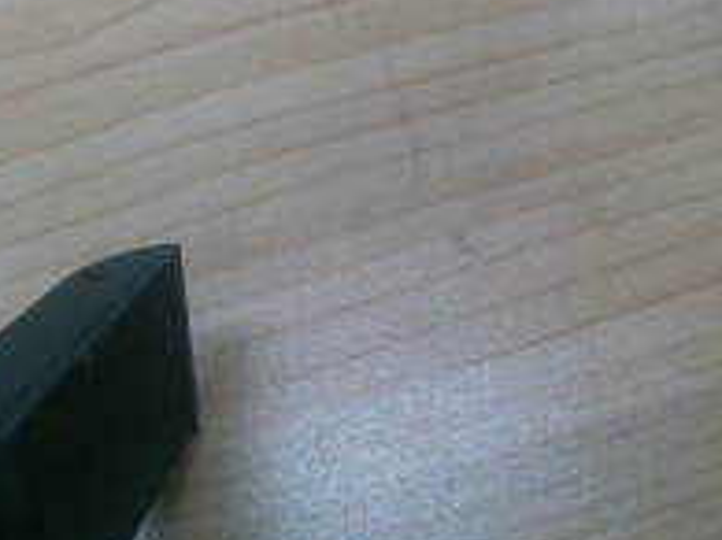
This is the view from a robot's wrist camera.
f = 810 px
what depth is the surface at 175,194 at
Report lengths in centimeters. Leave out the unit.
12.5
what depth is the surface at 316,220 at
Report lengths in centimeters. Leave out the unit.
12.1
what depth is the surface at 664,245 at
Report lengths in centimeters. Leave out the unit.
11.3
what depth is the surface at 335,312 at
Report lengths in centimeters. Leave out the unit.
11.5
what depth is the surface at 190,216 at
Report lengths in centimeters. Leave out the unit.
12.3
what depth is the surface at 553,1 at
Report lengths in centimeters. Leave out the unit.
13.2
